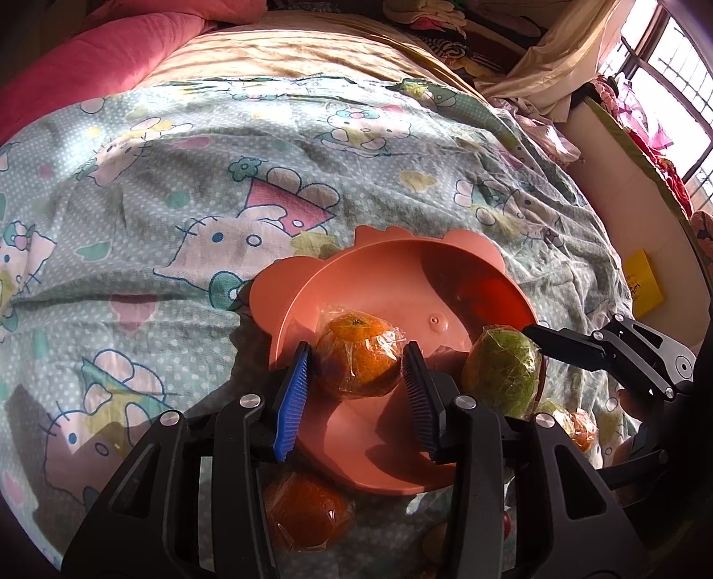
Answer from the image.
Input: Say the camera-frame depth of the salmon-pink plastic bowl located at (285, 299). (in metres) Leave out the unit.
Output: 0.131
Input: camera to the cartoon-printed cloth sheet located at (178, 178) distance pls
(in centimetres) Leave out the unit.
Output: 15.3
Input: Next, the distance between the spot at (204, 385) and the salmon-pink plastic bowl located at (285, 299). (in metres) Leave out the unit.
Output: 0.060
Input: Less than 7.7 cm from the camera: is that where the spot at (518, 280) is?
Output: nope
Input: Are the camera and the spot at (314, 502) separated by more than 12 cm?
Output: nope
